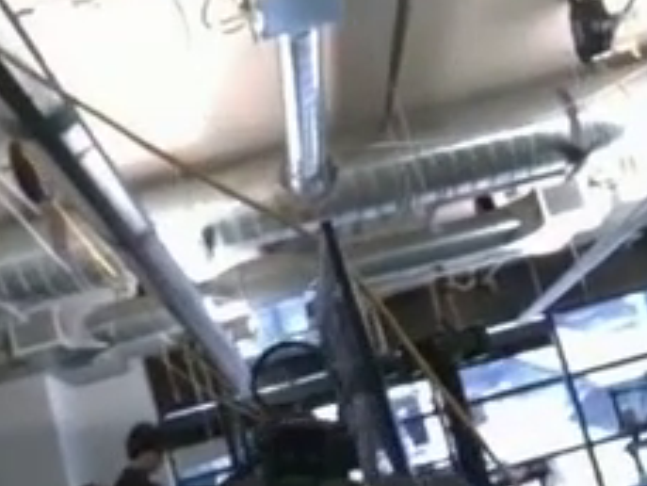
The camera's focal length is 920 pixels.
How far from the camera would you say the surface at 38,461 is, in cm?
Approximately 553 cm
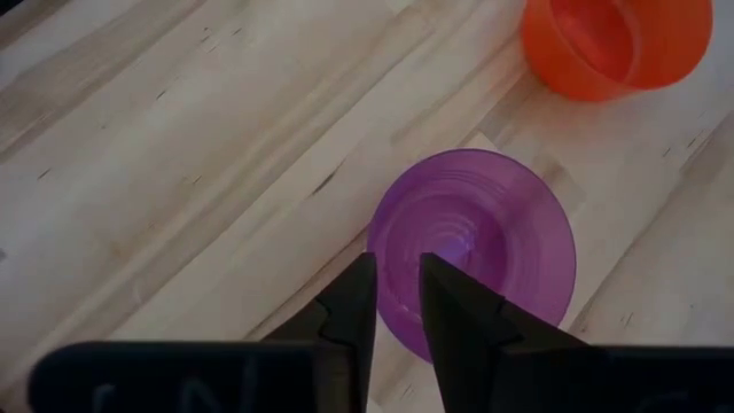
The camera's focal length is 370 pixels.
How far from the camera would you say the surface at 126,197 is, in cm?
Approximately 21 cm
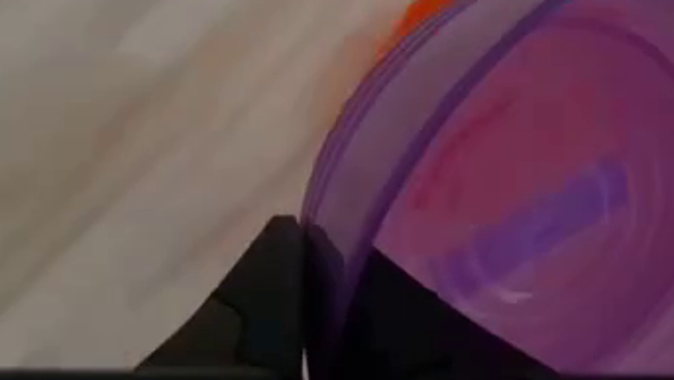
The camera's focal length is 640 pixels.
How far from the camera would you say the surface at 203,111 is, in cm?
Approximately 26 cm
